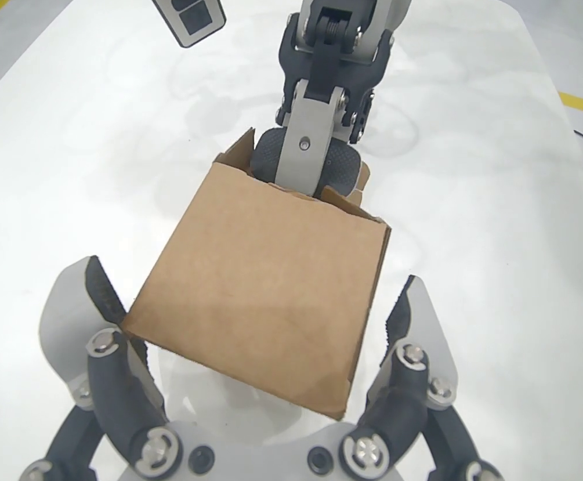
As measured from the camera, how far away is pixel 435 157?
26.6 cm

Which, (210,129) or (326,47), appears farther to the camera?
(210,129)

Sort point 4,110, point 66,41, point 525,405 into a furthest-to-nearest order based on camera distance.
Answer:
point 66,41 > point 4,110 > point 525,405

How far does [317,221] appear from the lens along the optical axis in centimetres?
11.8

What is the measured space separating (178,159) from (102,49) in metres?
0.174

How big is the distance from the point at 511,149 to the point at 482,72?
120 mm

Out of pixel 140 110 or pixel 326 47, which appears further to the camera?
pixel 140 110

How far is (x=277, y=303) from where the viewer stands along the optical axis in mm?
101

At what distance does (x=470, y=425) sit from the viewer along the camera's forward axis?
164 millimetres

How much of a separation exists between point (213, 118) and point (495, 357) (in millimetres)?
286

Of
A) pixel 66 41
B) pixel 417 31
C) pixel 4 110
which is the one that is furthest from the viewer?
pixel 417 31

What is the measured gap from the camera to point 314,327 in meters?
0.099

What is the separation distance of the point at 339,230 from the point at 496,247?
18.3 centimetres

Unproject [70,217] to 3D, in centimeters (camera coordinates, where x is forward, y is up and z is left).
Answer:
(18.7, 1.8, 16.1)

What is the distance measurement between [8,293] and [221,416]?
160 millimetres

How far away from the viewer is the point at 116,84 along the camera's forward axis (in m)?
0.252

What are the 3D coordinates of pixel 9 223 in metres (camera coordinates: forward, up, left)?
(0.177, 0.014, 0.205)

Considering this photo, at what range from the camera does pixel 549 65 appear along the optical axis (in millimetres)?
1503

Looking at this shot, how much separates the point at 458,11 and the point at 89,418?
1.906 ft

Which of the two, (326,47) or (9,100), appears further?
(9,100)

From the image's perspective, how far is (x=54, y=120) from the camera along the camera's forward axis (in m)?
0.224

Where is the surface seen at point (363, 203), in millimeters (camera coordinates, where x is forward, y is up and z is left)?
(230, 29, -57)

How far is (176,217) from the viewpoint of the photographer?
19.9 centimetres
